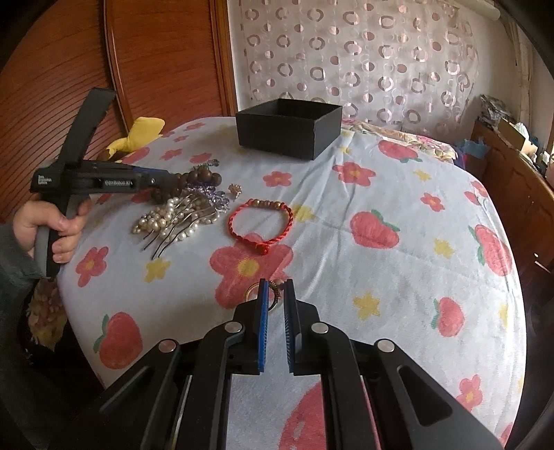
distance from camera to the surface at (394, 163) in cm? About 27.0 cm.
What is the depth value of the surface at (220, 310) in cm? Roughly 13.8 cm.
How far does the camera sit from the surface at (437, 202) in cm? It's roughly 20.7 cm from the lens.
